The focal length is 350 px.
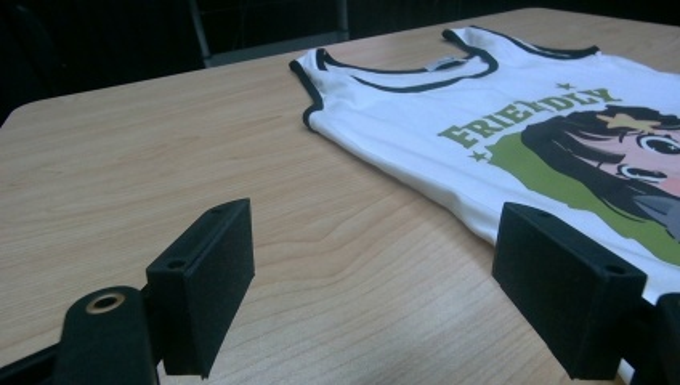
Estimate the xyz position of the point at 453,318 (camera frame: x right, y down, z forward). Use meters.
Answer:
(0.047, 0.052, 0.142)

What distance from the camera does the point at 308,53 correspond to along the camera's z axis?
16.18 inches

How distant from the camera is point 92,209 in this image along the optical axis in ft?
0.711

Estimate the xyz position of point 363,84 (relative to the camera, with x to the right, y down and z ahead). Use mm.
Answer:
(24, -106, 341)

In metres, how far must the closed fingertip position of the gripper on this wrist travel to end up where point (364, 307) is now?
0.056

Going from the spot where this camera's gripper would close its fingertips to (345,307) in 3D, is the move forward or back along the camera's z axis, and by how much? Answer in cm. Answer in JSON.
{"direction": "forward", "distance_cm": 3.7}

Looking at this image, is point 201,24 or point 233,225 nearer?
point 233,225

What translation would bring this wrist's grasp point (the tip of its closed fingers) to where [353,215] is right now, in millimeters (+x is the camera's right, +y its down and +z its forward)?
(-2, 7, 85)

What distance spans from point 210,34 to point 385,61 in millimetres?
1582

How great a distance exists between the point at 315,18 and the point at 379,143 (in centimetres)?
190.7

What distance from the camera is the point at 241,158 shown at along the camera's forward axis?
25.7 centimetres

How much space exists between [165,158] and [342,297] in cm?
18.8

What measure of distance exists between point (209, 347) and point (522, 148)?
236mm

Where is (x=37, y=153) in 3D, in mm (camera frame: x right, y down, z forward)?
(-247, -32, 283)

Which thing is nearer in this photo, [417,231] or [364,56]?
[417,231]

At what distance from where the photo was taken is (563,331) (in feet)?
0.240

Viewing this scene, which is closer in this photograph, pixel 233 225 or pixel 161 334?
pixel 161 334

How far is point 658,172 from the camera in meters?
0.208

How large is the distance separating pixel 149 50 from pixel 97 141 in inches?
60.41

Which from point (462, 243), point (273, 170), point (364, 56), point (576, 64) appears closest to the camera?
point (462, 243)

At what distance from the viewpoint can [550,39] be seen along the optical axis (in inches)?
18.20

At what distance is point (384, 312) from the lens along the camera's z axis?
0.146 meters

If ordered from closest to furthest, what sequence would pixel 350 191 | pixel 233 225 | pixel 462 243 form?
pixel 233 225
pixel 462 243
pixel 350 191

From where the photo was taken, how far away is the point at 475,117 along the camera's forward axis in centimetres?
28.1

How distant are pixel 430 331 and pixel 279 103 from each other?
26.0cm

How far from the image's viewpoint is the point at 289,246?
0.181 metres

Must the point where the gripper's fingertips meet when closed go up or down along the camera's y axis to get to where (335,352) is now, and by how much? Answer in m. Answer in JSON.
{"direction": "down", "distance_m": 0.055}
